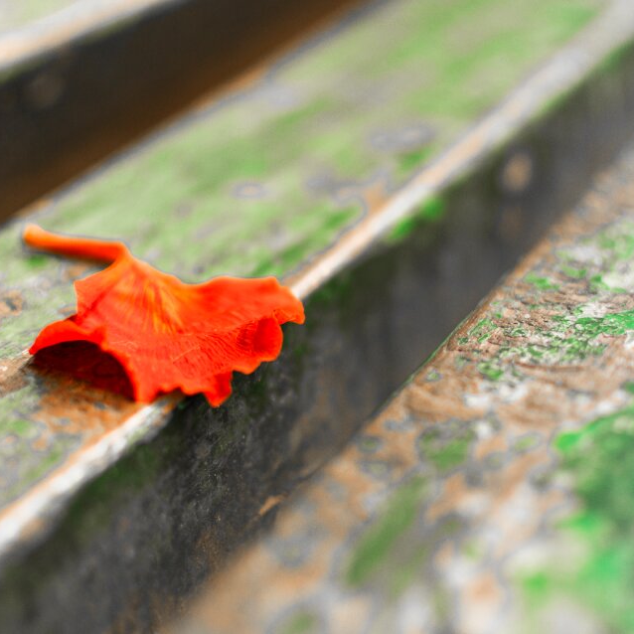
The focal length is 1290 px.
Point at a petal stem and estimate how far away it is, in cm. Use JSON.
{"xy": [74, 244], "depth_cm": 24.9}
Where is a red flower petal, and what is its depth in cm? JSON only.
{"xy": [169, 320], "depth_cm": 20.9}
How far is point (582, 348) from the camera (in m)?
0.217
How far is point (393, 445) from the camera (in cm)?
20.4
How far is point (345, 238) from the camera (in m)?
0.257
